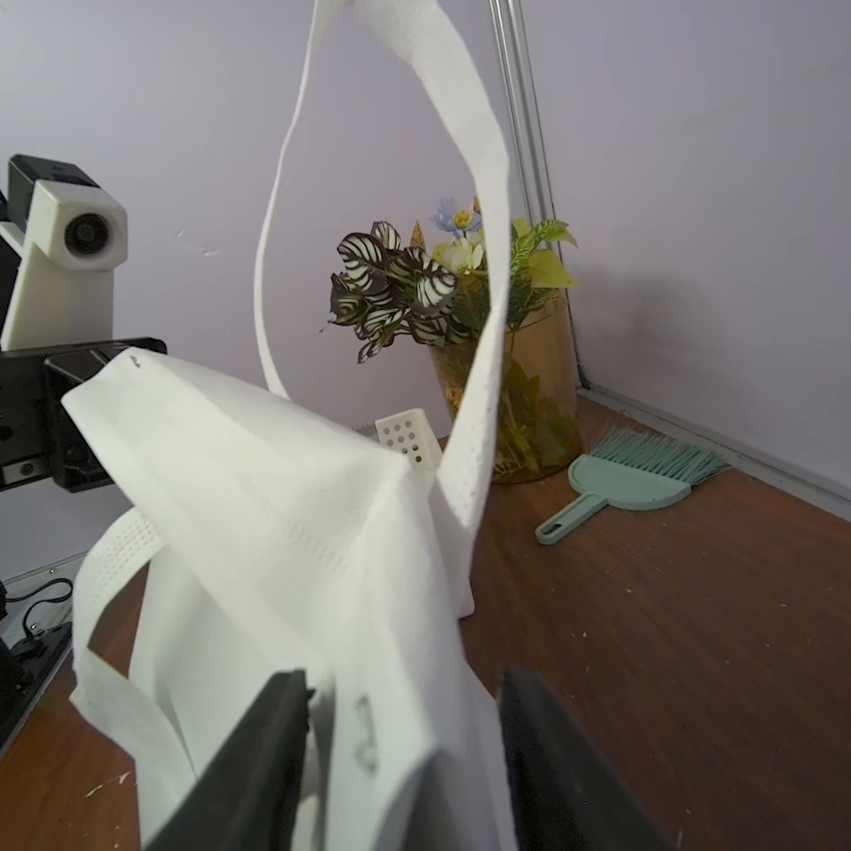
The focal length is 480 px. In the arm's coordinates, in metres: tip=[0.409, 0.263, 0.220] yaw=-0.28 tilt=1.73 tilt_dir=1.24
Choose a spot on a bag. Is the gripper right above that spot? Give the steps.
Bag: pixel (303, 547)
Going straight down, the gripper lands at: (384, 700)
Offset right in the image: about -0.015 m
Offset up in the image: about 0.029 m
Image right, in the arm's axes = (cos(yaw), sin(yaw)) = (cos(-0.28), sin(-0.28)) = (0.961, -0.276)
Image up, in the arm's axes = (-sin(yaw), cos(yaw)) = (0.276, 0.961)
Move = offset right * image right + offset up * image up = -0.015 * (0.961, -0.276) + 0.029 * (0.276, 0.961) = (-0.006, 0.032) m
Target = tip + move = (0.409, 0.263) + (-0.006, 0.032) = (0.403, 0.295) m
Distance to move = sqrt((-0.006)^2 + 0.032^2) = 0.033 m
Lined up (within 0.02 m)? 0.033 >= 0.02, so no
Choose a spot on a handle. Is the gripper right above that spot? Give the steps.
Handle: pixel (582, 509)
Going straight down, the gripper lands at: (384, 700)
Offset right in the image: about 0.145 m
Offset up in the image: about 0.352 m
Image right, in the arm's axes = (cos(yaw), sin(yaw)) = (cos(-0.28), sin(-0.28)) = (0.961, -0.276)
Image up, in the arm's axes = (-sin(yaw), cos(yaw)) = (0.276, 0.961)
Move = offset right * image right + offset up * image up = 0.145 * (0.961, -0.276) + 0.352 * (0.276, 0.961) = (0.236, 0.298) m
Target = tip + move = (0.409, 0.263) + (0.236, 0.298) = (0.645, 0.561) m
Distance to move = sqrt(0.236^2 + 0.298^2) = 0.380 m
Lined up (within 0.02 m)? 0.380 >= 0.02, so no
